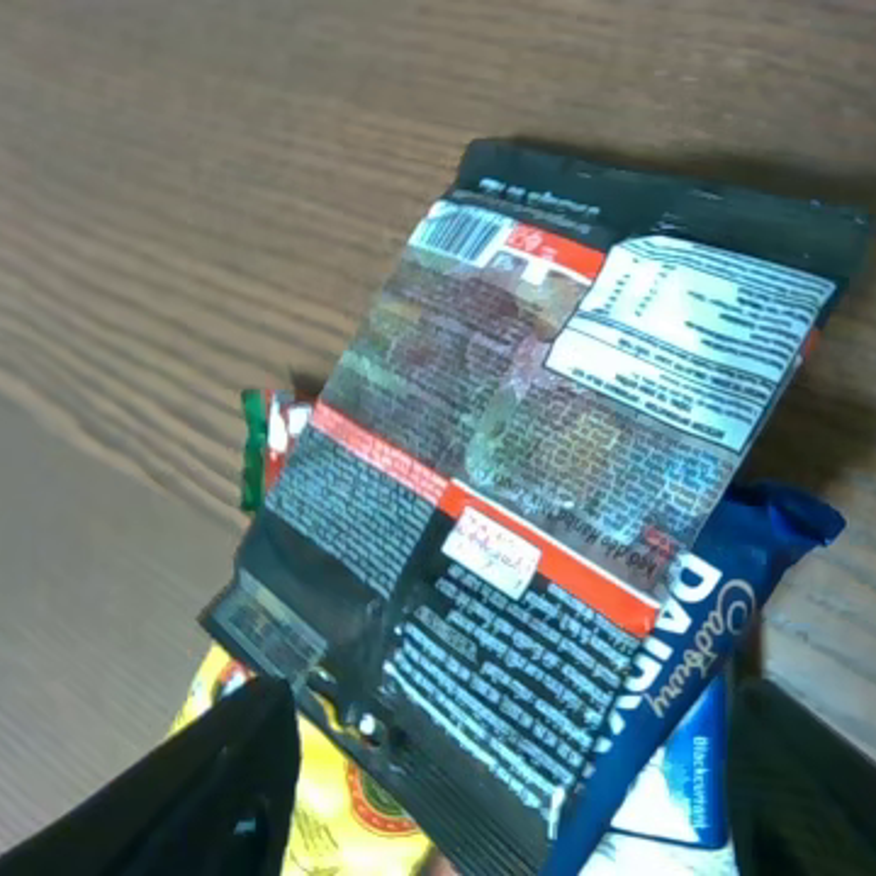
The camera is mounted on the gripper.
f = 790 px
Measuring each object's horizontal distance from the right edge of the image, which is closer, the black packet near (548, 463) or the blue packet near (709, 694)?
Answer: the blue packet
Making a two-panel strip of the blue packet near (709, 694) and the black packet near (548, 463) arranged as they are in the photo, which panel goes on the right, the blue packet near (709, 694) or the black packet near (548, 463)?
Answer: the blue packet
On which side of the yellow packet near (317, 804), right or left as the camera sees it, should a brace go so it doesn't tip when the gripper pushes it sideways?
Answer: left
